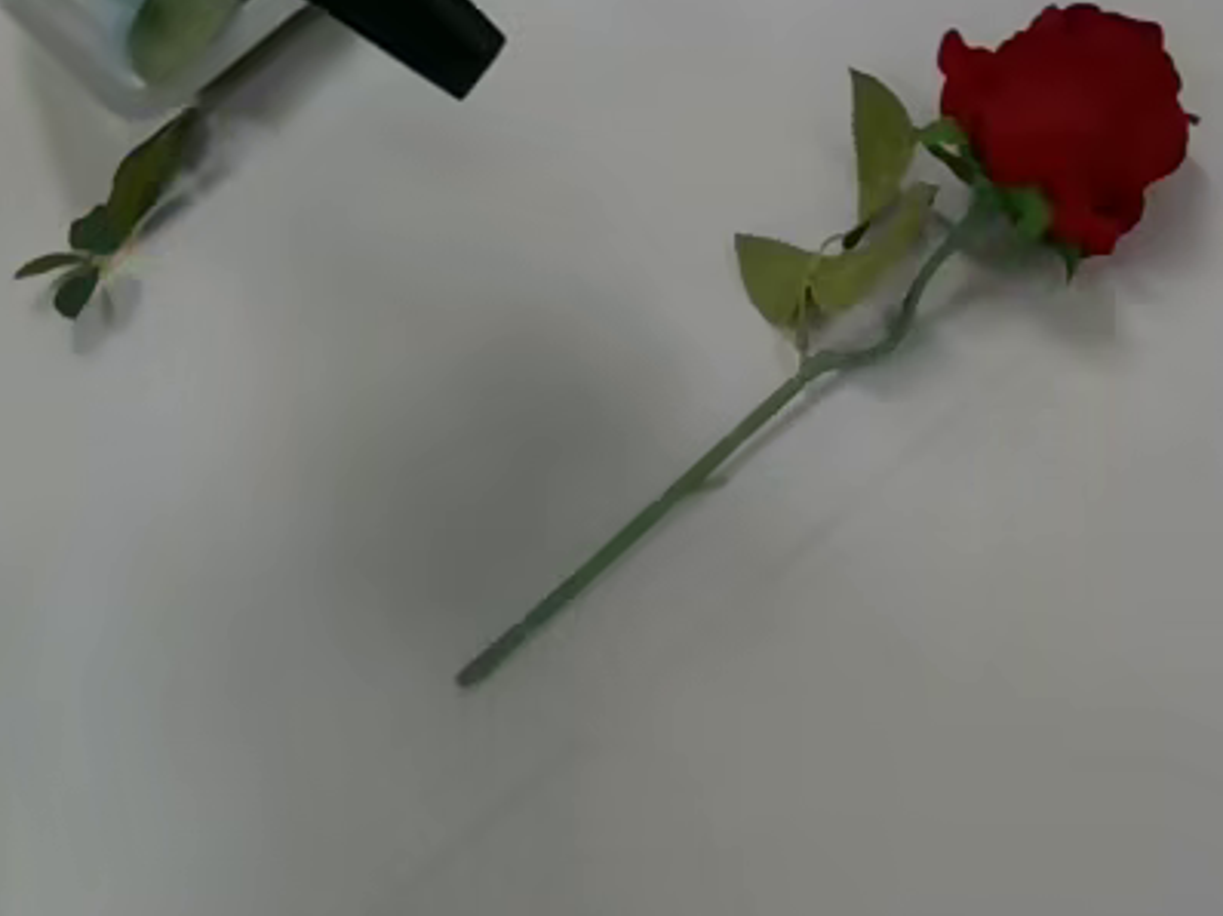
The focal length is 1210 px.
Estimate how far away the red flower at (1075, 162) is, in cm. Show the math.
Physical size ≈ 8.0 cm
Opposite edges: (1042, 14), (1096, 254)
Apparent size = √((1096 − 1042)² + (254 − 14)²) = 246 px
Distance from the camera = focal length × physical size / apparent size = 1210 × 8.0 / 246 = 39.3 cm
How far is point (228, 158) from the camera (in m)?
0.66
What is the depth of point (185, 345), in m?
0.59
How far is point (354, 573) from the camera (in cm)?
47.4
